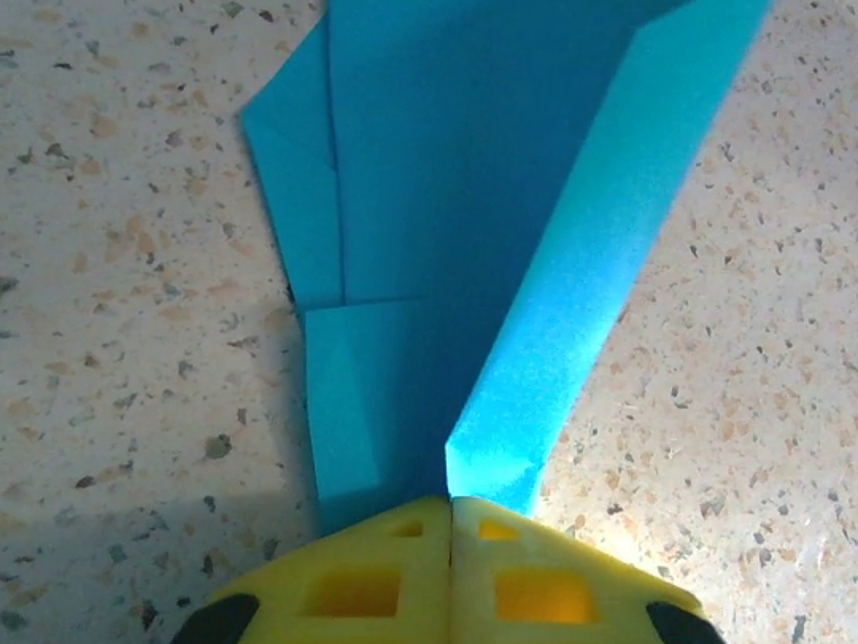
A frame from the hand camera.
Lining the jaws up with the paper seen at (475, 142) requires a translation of 0in to the right and 2in up.
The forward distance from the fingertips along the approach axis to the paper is 2in.
